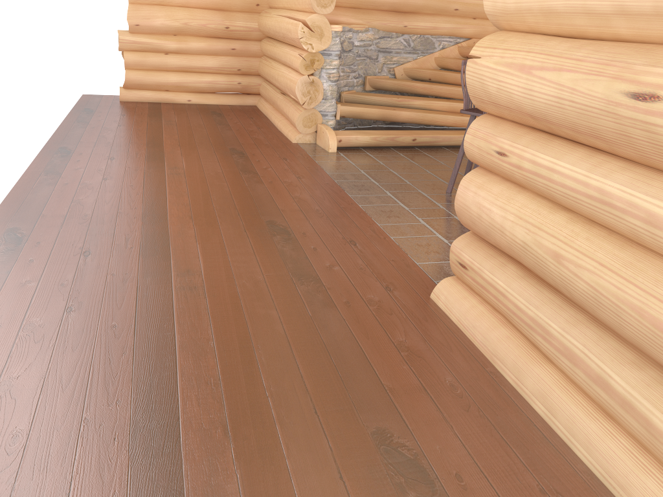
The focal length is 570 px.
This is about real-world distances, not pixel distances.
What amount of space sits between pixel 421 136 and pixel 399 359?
17.3 ft

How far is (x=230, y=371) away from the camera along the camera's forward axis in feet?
9.21

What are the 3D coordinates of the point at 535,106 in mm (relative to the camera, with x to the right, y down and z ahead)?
(960, -670, 2707)

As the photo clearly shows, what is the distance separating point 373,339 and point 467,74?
1592 mm

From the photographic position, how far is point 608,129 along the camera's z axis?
2.29 m

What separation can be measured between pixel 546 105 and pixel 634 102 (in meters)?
0.53

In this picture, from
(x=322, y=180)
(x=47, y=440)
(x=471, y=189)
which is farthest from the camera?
(x=322, y=180)

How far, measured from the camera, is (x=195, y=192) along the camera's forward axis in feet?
17.7

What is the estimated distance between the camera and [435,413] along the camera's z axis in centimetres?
262

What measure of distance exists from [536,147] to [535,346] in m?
0.99

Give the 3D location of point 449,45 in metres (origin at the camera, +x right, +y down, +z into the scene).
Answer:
(1.87, -3.22, 9.10)

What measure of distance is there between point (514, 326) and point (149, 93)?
8486mm

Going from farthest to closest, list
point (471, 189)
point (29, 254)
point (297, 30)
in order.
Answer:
1. point (297, 30)
2. point (29, 254)
3. point (471, 189)

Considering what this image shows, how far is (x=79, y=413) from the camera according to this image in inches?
96.5

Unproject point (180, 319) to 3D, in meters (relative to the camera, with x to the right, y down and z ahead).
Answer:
(-0.85, 0.40, 3.23)

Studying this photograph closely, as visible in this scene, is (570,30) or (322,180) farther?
(322,180)

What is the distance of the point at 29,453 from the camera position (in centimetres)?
222

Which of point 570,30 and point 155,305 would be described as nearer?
point 570,30

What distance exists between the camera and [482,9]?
8.87 metres

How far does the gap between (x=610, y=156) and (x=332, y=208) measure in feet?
9.97

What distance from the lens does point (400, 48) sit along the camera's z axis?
889 centimetres

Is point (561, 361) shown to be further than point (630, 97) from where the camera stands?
Yes

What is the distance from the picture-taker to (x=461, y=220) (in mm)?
3498
